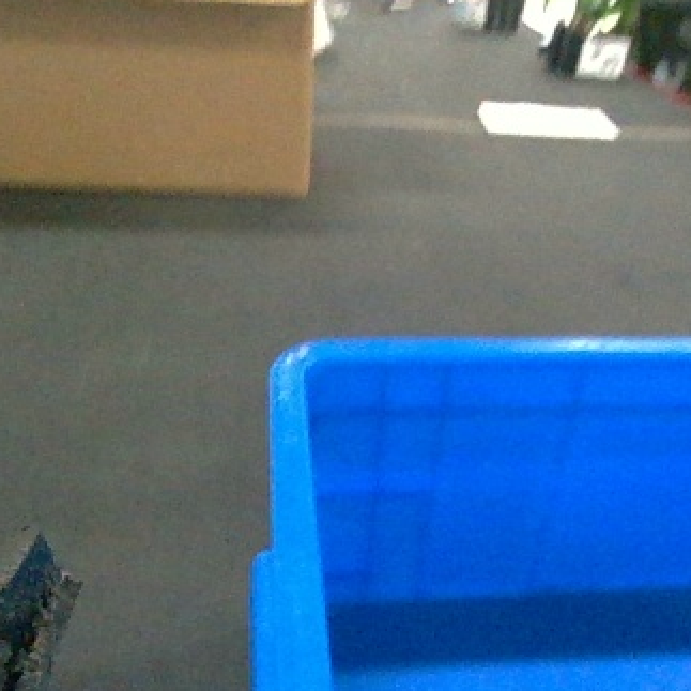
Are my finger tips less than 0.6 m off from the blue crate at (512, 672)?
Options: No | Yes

Yes

